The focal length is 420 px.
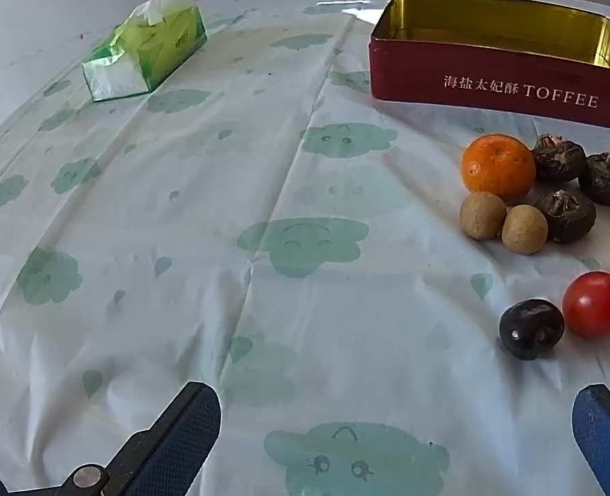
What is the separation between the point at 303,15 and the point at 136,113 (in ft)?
0.874

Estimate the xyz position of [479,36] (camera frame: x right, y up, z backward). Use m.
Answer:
(0.172, 0.227, -0.377)

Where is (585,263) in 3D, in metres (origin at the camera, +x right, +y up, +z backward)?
(0.143, -0.007, -0.182)

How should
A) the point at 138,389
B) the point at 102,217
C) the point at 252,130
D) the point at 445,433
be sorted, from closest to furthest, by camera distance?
1. the point at 445,433
2. the point at 138,389
3. the point at 102,217
4. the point at 252,130

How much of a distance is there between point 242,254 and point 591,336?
17.9cm

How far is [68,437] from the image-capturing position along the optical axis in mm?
171

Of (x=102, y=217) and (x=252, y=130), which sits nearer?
(x=102, y=217)

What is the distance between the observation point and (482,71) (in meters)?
0.270

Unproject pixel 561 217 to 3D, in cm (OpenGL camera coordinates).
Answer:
(12.9, 1.7, -18.6)

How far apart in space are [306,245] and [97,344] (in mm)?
127

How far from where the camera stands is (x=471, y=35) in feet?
1.244

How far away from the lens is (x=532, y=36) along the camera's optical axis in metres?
0.358

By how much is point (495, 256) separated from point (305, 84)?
0.776 ft

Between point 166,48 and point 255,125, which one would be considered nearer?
point 255,125

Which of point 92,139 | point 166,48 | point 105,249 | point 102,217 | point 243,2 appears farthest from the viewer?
point 243,2

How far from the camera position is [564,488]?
0.117m

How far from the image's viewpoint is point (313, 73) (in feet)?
1.202

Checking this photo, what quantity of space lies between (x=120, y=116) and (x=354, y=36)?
0.853 ft

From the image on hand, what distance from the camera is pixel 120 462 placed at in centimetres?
7.6

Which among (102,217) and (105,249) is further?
(102,217)

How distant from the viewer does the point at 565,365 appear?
15.0 centimetres

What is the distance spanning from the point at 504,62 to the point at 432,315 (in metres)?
0.201

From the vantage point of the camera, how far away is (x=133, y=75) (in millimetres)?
396
